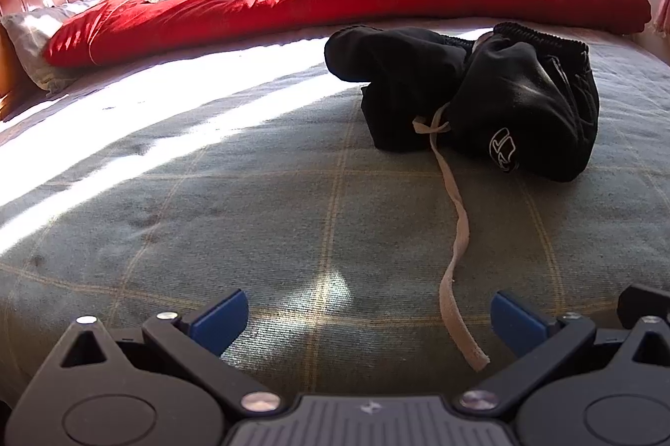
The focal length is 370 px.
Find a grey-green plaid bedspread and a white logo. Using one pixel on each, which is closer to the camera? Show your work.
Grey-green plaid bedspread: pixel (187, 180), depth ≈ 33.4 cm
White logo: pixel (500, 148), depth ≈ 27.3 cm
Depths: 27.3 < 33.4
Closer: white logo
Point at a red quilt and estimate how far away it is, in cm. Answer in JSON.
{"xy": [125, 27], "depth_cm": 76.7}
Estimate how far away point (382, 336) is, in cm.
20.8
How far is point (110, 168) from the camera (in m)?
0.37
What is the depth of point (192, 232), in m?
0.28
